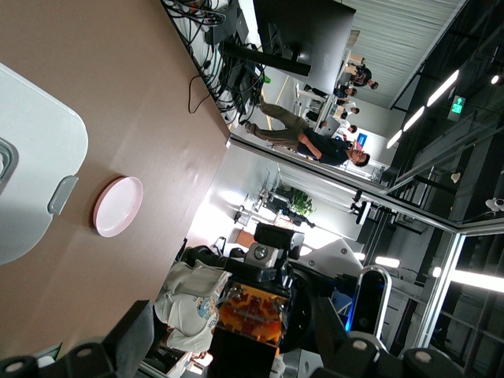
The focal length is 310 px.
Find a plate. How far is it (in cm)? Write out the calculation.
Position in the image: (118, 205)
Edge pixels: (102, 235), (132, 177)
Size in pixels = sqrt((132 - 102)^2 + (235 - 177)^2) = 65 px
Real size ≈ 17.9 cm
Distance from the camera = focal length * real size / size in pixels = 310 * 17.9 / 65 = 85.4 cm
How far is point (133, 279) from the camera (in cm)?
114.5
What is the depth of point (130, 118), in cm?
77.7
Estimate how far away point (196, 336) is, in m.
2.007
